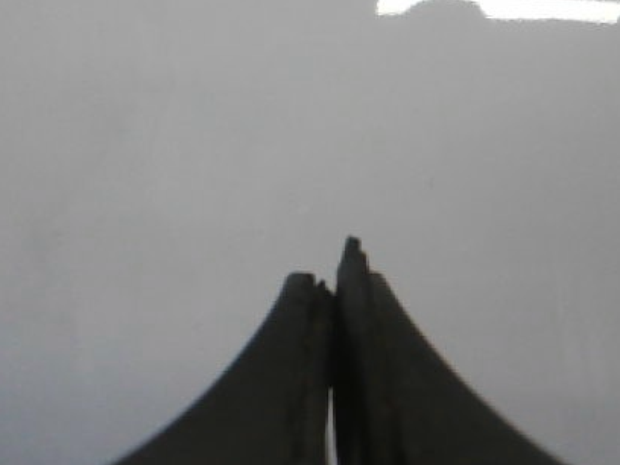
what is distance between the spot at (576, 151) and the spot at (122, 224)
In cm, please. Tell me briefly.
About 21.7 centimeters, straight-line.
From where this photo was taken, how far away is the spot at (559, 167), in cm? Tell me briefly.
The spot at (559, 167) sits about 34.7 centimeters away.
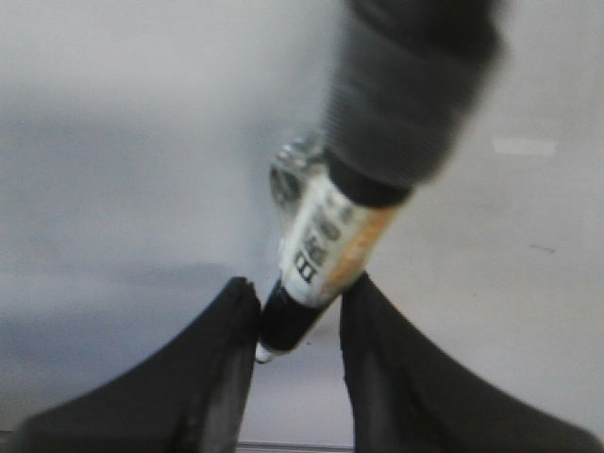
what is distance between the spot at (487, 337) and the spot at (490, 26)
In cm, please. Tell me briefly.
About 11.2 centimeters, straight-line.
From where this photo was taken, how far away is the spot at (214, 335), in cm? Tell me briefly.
The spot at (214, 335) sits about 8.7 centimeters away.
